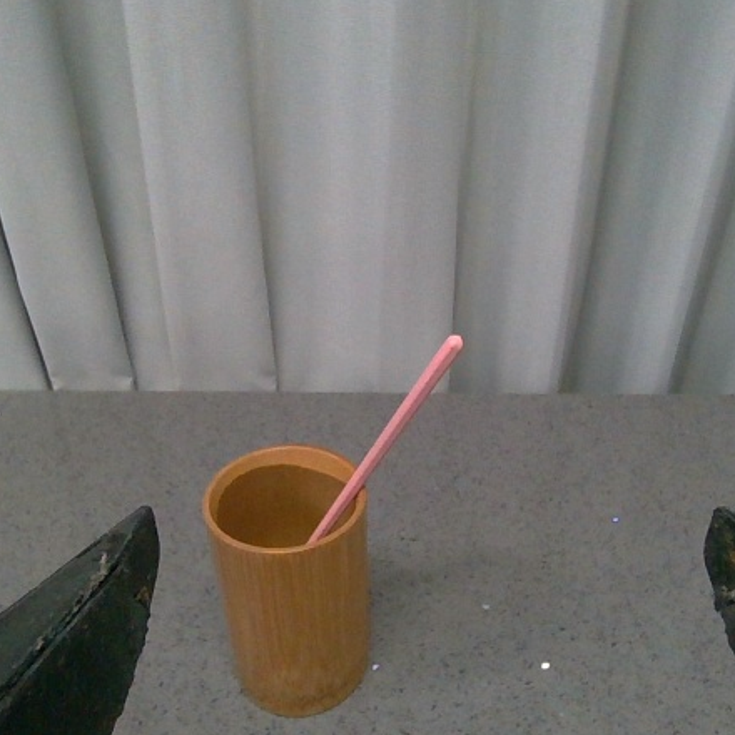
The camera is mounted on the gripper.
How much up-down offset separates the holder at <289, 577> from the TCP's approach line in the tool frame in centimetres?
down by 16.6 centimeters
which way to nudge the arm for the holder at <289, 577>, left or right
left
How far off are the gripper fingertips from the chopstick at <390, 440> in centimetres?
21.5 centimeters
